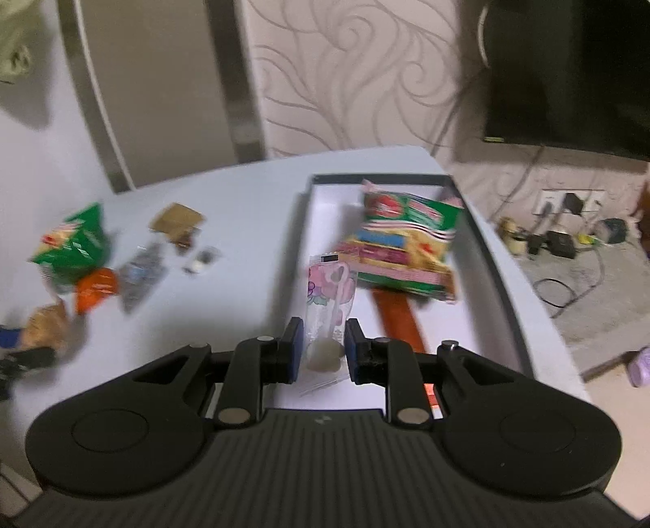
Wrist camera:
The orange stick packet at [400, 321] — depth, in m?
about 0.224 m
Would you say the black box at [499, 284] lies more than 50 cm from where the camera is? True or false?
false
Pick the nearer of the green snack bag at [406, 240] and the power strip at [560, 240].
the green snack bag
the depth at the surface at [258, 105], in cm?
about 52.2 cm
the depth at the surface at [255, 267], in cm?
about 30.9 cm
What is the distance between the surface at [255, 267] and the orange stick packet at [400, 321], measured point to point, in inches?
about 6.3 in
